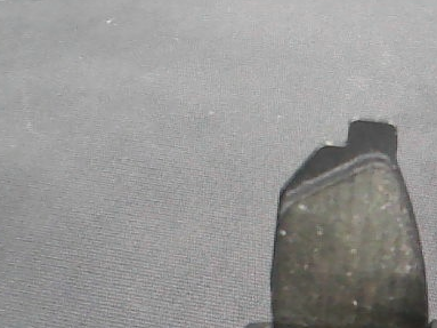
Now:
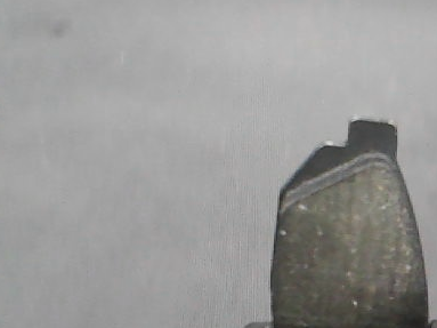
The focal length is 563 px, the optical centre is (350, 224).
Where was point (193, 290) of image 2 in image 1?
[180, 255]
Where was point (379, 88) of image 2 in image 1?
[373, 57]
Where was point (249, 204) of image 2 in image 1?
[238, 170]
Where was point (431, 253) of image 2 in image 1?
[423, 221]
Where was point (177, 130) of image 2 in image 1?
[165, 95]
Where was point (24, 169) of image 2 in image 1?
[8, 131]
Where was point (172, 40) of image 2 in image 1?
[162, 4]
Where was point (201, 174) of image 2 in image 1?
[190, 139]
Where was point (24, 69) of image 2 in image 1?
[8, 30]
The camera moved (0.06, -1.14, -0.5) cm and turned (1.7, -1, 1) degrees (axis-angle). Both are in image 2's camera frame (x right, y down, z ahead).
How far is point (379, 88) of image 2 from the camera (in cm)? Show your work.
In image 1: (373, 57)
Lens distortion: small
With the camera's turn undone = (373, 57) rotated by (-1.7, 1, -1) degrees = (380, 74)
Shift in y = 74 - 88 = -14 px
Pixels from centre = 74 - 224 = -150 px
Depth = (focal length * move down - pixels from centre * move ahead) / shift = (563 * (-1.14) - (-150) * (-0.5)) / (-14) = (-641.82 - 75) / (-14) = -716.82 / (-14) = 51.2 cm
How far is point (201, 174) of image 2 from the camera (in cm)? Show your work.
In image 1: (190, 139)
Lens distortion: small
With the camera's turn undone = (190, 139) rotated by (-1.7, 1, -1) degrees = (200, 159)
Shift in y = 159 - 174 = -15 px
Pixels from centre = 159 - 224 = -65 px
Depth = (focal length * move down - pixels from centre * move ahead) / shift = (563 * (-1.14) - (-65) * (-0.5)) / (-15) = (-641.82 - 32.5) / (-15) = -674.32 / (-15) = 45.0 cm
